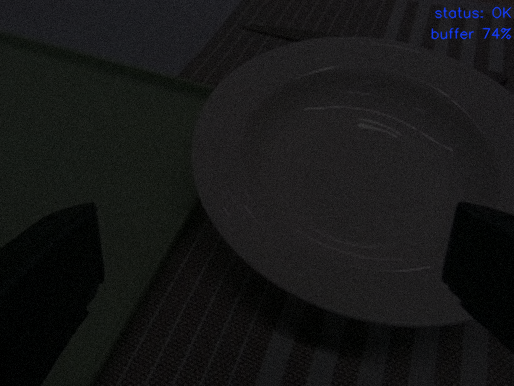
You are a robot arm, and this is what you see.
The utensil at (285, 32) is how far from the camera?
It's about 33.5 cm away.

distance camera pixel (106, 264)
About 20.3 cm from the camera.

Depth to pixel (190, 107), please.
I'd say 27.7 cm.

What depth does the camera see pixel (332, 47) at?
It's about 26.9 cm away.

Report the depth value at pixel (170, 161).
It's 24.7 cm away.

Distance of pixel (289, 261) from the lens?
Its depth is about 17.5 cm.

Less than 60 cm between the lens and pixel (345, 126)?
Yes

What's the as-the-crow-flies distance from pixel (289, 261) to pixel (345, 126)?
I'd say 12.5 cm.

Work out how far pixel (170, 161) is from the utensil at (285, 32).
Best guess: 18.0 cm.

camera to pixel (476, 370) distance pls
It's about 17.7 cm away.

